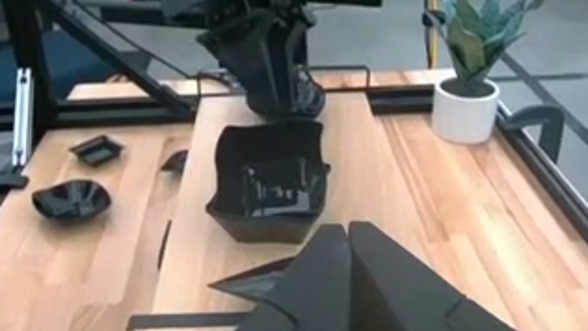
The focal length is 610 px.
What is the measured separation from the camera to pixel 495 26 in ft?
2.747

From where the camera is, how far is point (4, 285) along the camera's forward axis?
2.148ft

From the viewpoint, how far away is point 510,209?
0.764m

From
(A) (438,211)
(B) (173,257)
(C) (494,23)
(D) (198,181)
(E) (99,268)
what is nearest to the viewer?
(B) (173,257)

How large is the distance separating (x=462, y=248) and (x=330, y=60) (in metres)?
2.617

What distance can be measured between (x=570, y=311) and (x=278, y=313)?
0.623 meters

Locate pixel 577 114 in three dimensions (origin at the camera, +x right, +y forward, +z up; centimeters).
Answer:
(134.5, 284.4, 24.3)

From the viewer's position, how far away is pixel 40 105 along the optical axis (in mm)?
938

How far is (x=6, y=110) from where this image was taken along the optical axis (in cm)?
98.3

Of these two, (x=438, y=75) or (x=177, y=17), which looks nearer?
(x=177, y=17)

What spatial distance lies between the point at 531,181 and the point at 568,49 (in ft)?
10.225

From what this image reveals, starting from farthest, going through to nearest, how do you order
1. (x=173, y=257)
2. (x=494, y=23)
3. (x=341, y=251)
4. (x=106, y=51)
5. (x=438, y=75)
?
(x=438, y=75) → (x=106, y=51) → (x=494, y=23) → (x=173, y=257) → (x=341, y=251)

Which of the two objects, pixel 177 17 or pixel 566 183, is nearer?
pixel 177 17

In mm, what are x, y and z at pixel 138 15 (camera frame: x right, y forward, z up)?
(-352, 1354, 340)

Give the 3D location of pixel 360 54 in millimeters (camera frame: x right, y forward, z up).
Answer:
(359, 3262, 602)

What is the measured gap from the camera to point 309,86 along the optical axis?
0.661m

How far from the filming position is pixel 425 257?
687 mm

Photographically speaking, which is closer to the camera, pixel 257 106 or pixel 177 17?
pixel 177 17

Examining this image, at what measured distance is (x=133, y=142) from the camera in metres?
0.924

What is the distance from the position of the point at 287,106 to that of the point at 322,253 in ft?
1.328

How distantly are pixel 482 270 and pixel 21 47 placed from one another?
718 mm

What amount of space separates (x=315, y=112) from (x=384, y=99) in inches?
16.32

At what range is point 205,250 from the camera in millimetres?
469
